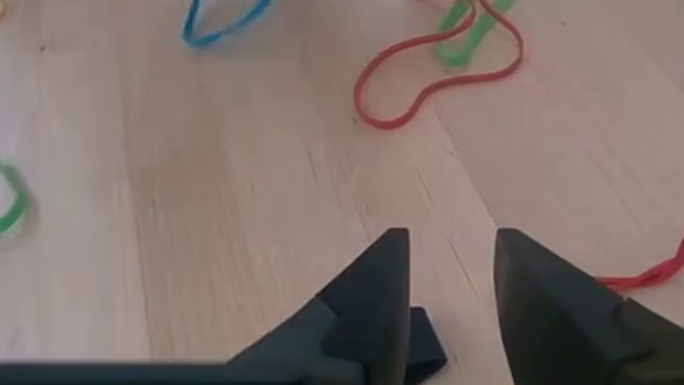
How far is the surface at [92, 210] beyond the surface at [418, 384] as seen from the camera? No need to be exact. Write numbers in words.
eight centimetres
How far is the surface at [122, 288] beyond the surface at [418, 272] as seen from the camera? No need to be exact. Write numbers in words.
three centimetres
How far is the surface at [71, 298] beyond the surface at [335, 287] as seen from the camera? No need to be exact. Write numbers in words.
sixteen centimetres
How far from the camera would you say the surface at [87, 240] is? No need to be exact. Write numbers in words.
twenty-six centimetres
Between the surface at [418, 272] and the surface at [71, 298], what's the distance? No need to be exact. Write numbers in words.
fifteen centimetres
